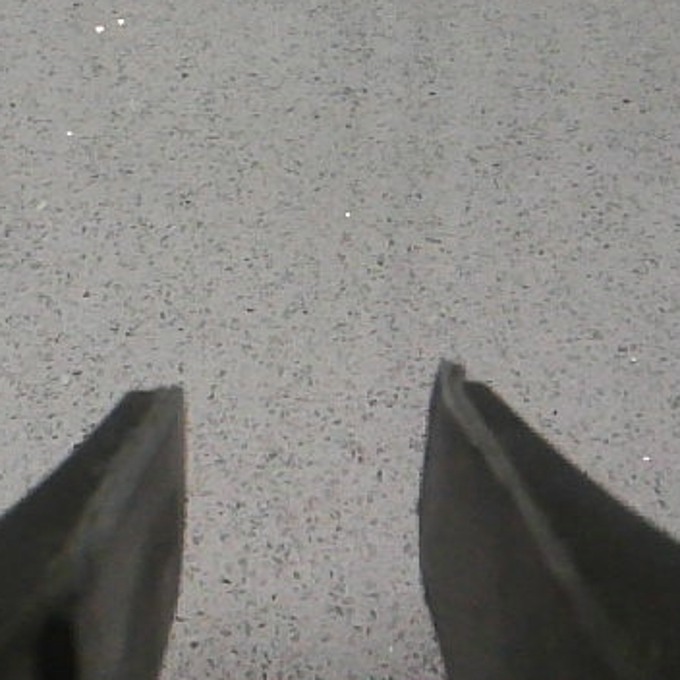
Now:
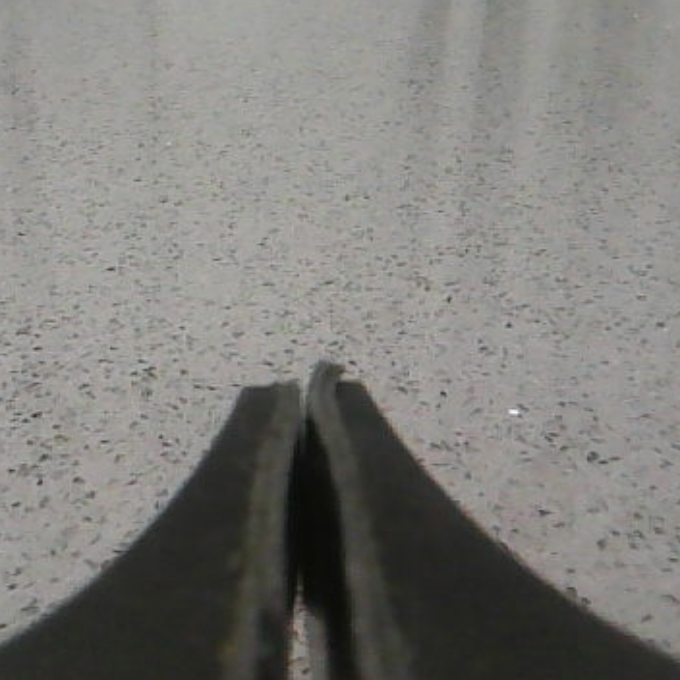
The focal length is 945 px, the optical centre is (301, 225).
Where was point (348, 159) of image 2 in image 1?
[287, 242]
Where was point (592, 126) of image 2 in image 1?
[520, 170]
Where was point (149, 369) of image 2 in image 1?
hidden
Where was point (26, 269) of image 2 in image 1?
[1, 448]
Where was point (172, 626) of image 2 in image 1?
on the gripper
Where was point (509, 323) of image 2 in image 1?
hidden
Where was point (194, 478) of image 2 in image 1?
on the gripper
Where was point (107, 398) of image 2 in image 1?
hidden
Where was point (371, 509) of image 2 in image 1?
on the gripper
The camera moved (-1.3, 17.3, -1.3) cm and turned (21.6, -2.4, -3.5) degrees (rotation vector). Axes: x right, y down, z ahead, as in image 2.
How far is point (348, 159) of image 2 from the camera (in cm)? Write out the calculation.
Match in image 1: (287, 242)
Lens distortion: small
Without the rotation = (287, 242) rotated by (-21.6, 2.4, 3.5) degrees = (315, 619)
Shift in y = 619 - 159 = 460 px
Pixels from centre = 619 - 225 = 394 px
Depth = (focal length * move down - pixels from centre * move ahead) / shift = (945 * 17.3 - 394 * (-1.3)) / 460 = (16348.5 - (-512.2)) / 460 = 16860.7 / 460 = 36.7 cm
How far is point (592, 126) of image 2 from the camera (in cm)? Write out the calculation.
Match in image 1: (520, 170)
Lens distortion: small
Without the rotation = (520, 170) rotated by (-21.6, 2.4, 3.5) degrees = (567, 554)
Shift in y = 554 - 126 = 428 px
Pixels from centre = 554 - 225 = 329 px
Depth = (focal length * move down - pixels from centre * move ahead) / shift = (945 * 17.3 - 329 * (-1.3)) / 428 = (16348.5 - (-427.7)) / 428 = 16776.2 / 428 = 39.2 cm
